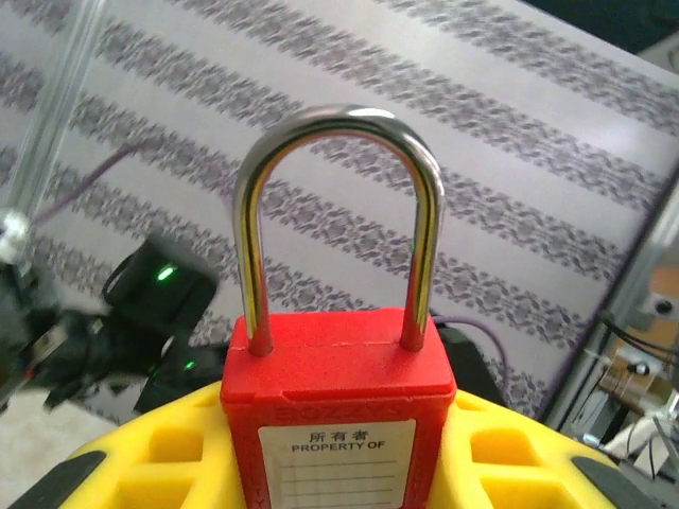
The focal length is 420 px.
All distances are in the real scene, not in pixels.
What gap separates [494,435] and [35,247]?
905 millimetres

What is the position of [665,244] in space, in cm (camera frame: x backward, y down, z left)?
(-68.9, -2.3, -55.7)

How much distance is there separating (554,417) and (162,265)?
72.3cm

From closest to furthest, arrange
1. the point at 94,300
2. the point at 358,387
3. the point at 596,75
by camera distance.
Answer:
the point at 358,387, the point at 596,75, the point at 94,300

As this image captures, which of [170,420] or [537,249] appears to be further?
[537,249]

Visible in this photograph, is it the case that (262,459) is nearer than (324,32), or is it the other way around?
(262,459)

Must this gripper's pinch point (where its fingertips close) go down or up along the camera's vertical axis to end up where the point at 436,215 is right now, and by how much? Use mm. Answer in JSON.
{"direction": "up", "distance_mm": 41}

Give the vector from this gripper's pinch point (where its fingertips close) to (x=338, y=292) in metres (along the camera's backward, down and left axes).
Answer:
(-0.654, 0.027, -0.011)

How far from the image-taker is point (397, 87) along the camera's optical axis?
70.2cm

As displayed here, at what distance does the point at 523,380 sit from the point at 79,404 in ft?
2.648

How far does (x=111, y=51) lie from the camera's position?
719mm

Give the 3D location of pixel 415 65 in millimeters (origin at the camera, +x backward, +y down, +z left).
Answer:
(-696, -323, -139)

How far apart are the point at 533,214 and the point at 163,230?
25.64 inches

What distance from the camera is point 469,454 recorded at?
0.064 metres

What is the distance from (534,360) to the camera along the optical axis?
2.441 feet

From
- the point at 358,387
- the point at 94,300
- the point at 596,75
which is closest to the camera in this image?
the point at 358,387

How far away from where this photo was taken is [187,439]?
70mm

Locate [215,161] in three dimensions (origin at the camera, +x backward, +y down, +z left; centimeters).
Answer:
(-73.3, -16.9, 20.5)

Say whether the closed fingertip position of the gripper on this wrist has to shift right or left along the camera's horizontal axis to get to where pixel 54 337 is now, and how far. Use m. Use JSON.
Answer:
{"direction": "left", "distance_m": 0.169}

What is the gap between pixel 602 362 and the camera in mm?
714

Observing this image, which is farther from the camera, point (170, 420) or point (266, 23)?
point (266, 23)

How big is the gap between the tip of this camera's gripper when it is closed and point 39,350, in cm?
23.2

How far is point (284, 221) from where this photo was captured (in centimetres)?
73.9

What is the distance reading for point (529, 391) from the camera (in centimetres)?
75.1

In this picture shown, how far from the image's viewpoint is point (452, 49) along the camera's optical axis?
689 millimetres

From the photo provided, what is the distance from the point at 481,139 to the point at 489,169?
0.171 ft
